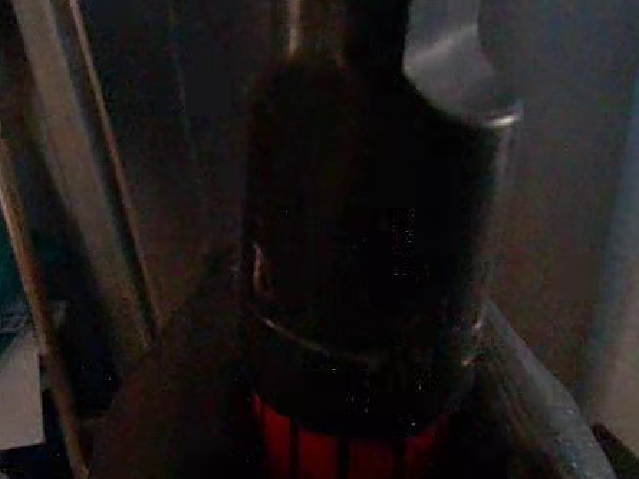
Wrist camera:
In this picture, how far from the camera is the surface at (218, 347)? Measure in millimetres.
Somewhere near 65 mm.
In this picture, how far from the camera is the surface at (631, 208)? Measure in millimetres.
Somewhere near 768 mm.
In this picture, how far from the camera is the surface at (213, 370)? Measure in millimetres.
Somewhere near 62 mm.
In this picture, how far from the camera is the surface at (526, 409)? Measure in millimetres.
Somewhere near 62 mm.
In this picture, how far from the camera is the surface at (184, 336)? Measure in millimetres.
Somewhere near 66 mm.
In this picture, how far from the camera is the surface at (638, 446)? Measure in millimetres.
Somewhere near 887 mm.
